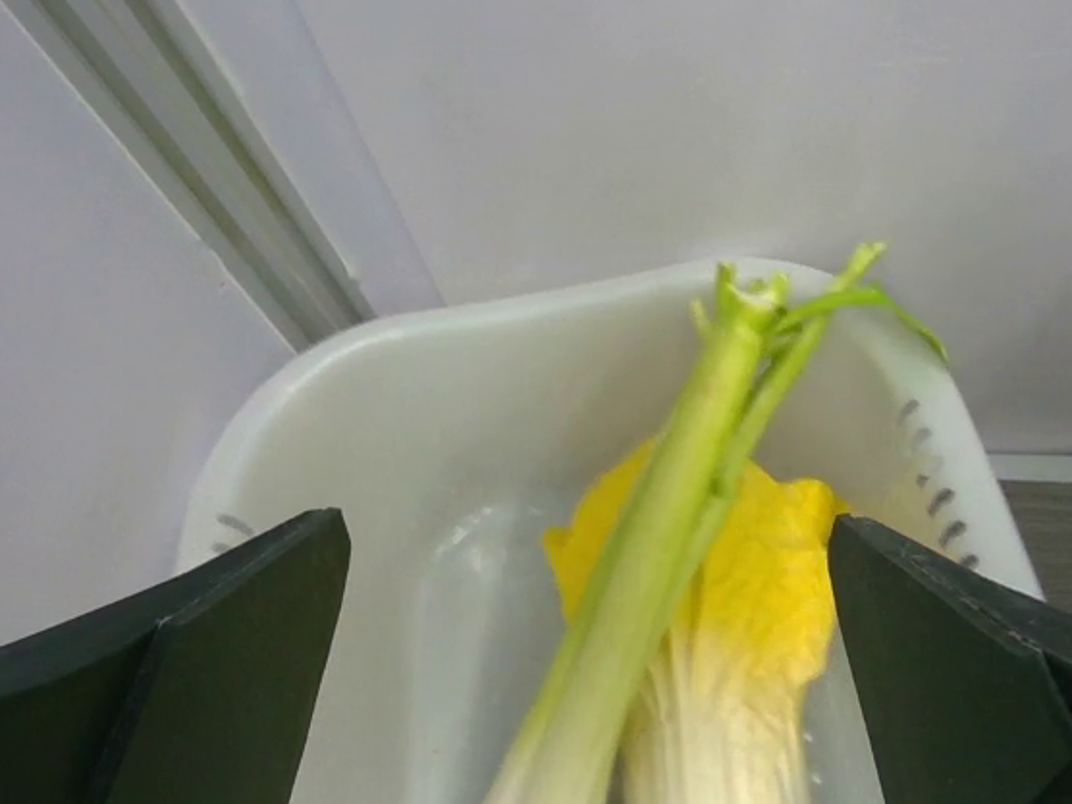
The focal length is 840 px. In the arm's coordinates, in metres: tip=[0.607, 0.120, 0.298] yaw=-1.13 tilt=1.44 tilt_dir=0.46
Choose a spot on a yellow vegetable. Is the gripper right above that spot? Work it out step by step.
Yellow vegetable: at (768, 583)
Where the gripper would land: (674, 752)
Gap right in the picture: about 0.041 m
Gap up in the picture: about 0.058 m
Picture right, in the arm's axes = (cos(yaw), sin(yaw)) = (cos(-1.13), sin(-1.13)) = (0.427, -0.904)
Picture up, in the arm's axes = (-sin(yaw), cos(yaw)) = (0.904, 0.427)
Move = gap right * picture right + gap up * picture up = 0.041 * (0.427, -0.904) + 0.058 * (0.904, 0.427) = (0.070, -0.012) m
New position = tip + move = (0.607, 0.120) + (0.070, -0.012) = (0.677, 0.108) m
Length of the move = sqrt(0.070^2 + (-0.012)^2) = 0.071 m
Lined up (within 0.02 m)? 0.071 >= 0.02, so no
